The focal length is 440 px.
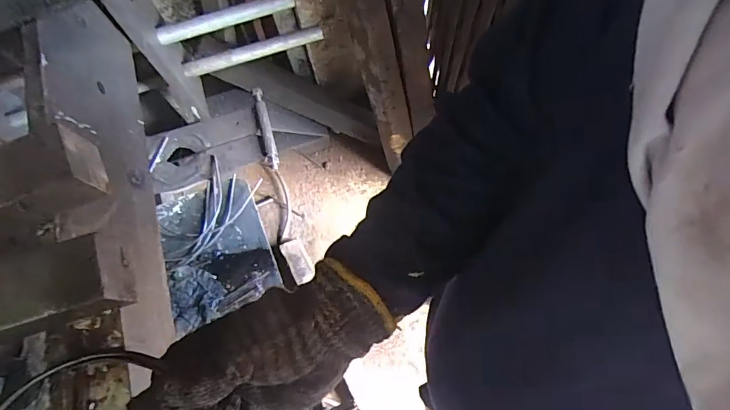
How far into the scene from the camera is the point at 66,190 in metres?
0.333

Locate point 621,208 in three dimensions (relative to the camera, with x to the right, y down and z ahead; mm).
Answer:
(121, 2, 208)

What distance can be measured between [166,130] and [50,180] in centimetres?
72.8

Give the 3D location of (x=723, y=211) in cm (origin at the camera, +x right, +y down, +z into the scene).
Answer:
(11.2, 0.2, 13.8)

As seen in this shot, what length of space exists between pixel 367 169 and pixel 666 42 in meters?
1.249

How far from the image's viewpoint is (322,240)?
52.27 inches

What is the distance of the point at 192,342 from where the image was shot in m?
0.324

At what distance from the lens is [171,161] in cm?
98.4

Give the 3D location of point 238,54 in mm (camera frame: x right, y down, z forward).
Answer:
(-220, -261, 767)

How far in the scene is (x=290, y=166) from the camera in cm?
137.8

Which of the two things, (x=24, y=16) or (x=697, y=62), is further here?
(x=24, y=16)

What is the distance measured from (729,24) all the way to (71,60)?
531mm

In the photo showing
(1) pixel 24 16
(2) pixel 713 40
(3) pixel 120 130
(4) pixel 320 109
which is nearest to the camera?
(2) pixel 713 40

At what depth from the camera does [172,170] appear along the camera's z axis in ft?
3.207

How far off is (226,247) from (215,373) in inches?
26.17

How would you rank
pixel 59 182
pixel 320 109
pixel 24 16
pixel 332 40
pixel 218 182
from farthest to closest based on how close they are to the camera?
1. pixel 320 109
2. pixel 332 40
3. pixel 218 182
4. pixel 24 16
5. pixel 59 182

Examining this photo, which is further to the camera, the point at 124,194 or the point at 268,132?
the point at 268,132

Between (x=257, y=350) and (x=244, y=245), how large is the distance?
0.662 metres

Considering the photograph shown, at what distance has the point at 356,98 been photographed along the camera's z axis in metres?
1.360

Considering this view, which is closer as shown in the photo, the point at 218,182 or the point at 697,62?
the point at 697,62

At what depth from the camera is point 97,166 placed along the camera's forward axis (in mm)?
371

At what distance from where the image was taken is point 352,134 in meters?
1.329

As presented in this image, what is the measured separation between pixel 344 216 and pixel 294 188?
17.9cm
